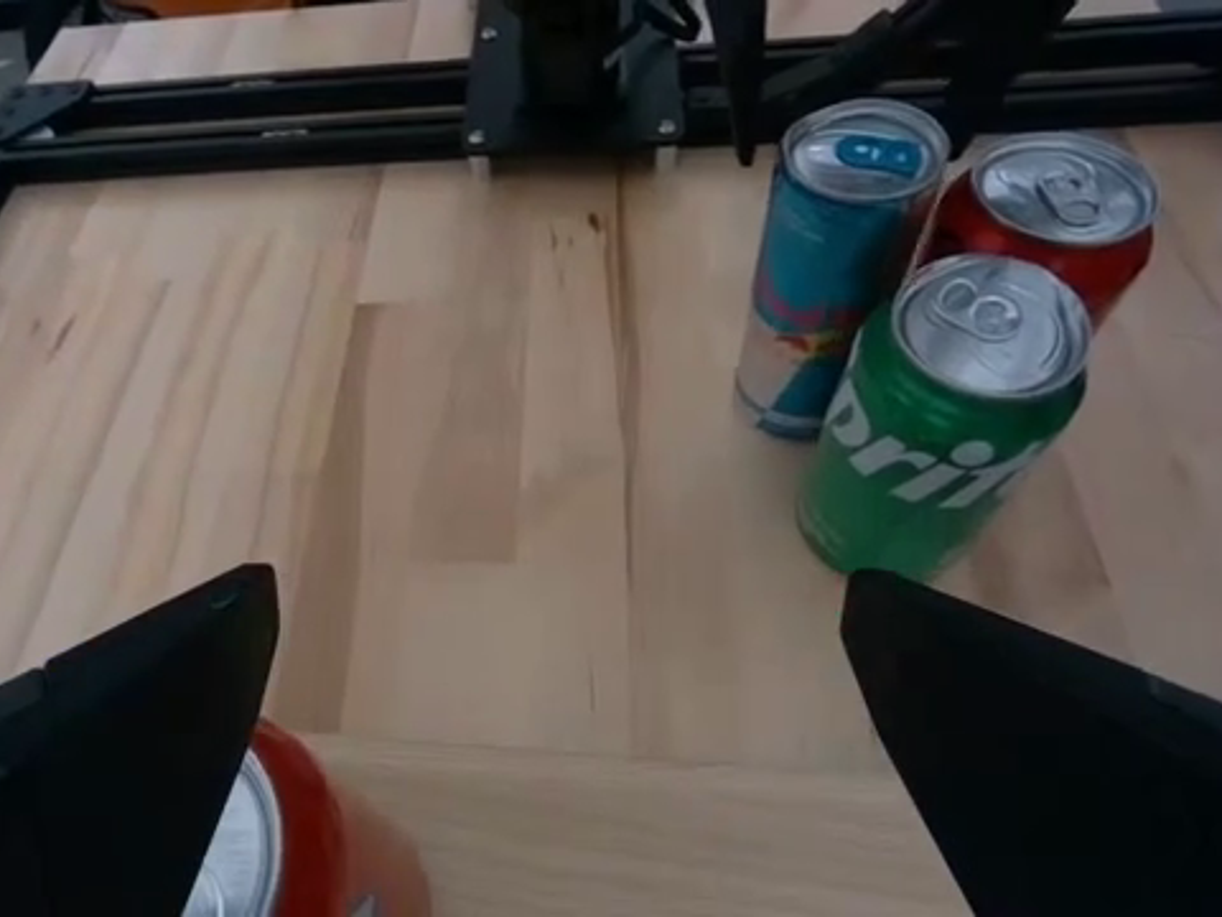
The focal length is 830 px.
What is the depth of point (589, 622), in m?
0.33
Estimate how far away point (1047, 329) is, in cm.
23.3
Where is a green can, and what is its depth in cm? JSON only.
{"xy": [961, 390], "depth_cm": 22.9}
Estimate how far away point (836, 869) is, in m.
0.24
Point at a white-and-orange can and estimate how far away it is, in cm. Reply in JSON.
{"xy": [311, 857], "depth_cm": 14.7}
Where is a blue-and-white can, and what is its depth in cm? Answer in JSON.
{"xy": [859, 169], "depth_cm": 26.5}
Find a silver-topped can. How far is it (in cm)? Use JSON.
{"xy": [1052, 205], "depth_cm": 26.0}
